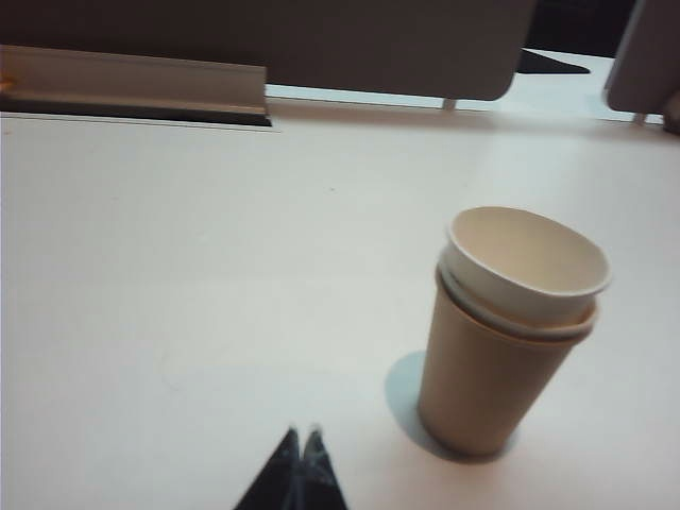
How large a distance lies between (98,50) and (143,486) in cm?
63.7

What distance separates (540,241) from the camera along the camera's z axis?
0.803 feet

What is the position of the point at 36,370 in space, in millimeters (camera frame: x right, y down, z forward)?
(-174, 63, 270)

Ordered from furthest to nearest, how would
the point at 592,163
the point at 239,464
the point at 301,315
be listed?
the point at 592,163 > the point at 301,315 > the point at 239,464

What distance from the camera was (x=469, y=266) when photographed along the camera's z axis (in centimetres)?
20.2

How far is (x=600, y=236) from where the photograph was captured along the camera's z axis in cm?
50.1

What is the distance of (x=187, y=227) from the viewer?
0.412 metres

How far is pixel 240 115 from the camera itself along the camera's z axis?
2.194ft

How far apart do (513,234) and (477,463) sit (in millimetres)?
123

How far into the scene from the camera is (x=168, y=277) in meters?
0.353

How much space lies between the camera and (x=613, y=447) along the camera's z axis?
277 mm

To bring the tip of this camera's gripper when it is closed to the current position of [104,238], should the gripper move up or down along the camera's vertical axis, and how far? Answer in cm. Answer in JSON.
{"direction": "up", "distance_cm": 5.2}

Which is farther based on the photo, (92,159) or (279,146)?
(279,146)

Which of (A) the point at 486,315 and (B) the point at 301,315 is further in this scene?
(B) the point at 301,315

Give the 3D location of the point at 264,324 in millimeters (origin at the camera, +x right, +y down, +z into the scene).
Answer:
(-57, 46, 324)

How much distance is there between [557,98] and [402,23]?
457mm

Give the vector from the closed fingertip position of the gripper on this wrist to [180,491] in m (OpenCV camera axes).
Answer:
(-0.069, 0.071, 0.129)

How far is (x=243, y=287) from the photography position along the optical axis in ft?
1.164

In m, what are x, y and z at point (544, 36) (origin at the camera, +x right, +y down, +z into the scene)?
(0.917, -1.033, 2.279)

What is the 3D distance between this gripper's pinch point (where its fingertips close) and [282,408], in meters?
0.183

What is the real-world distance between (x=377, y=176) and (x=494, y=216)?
323 millimetres

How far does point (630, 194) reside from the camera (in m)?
0.613

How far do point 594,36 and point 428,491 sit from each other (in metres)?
2.570

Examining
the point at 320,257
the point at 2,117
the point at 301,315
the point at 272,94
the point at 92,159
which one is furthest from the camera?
the point at 272,94

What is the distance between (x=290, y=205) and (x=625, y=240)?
0.346 m

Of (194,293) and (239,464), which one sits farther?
(194,293)

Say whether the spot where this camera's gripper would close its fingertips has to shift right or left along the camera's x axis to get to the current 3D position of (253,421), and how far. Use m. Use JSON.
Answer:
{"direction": "left", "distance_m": 0.042}
